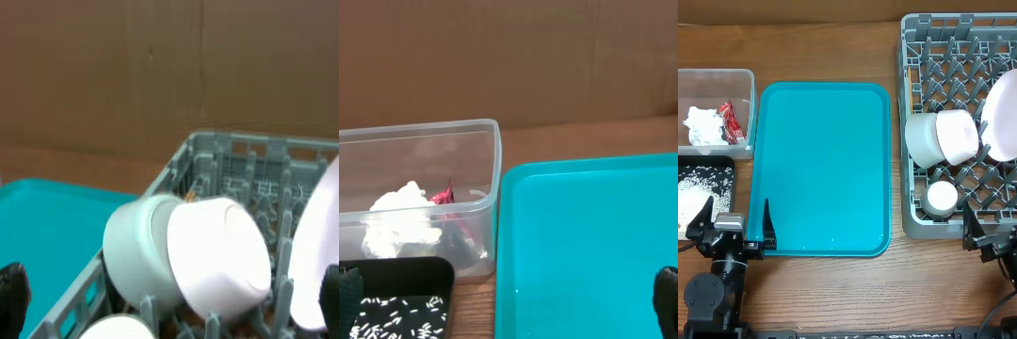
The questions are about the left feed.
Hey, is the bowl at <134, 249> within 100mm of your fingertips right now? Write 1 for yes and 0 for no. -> 0
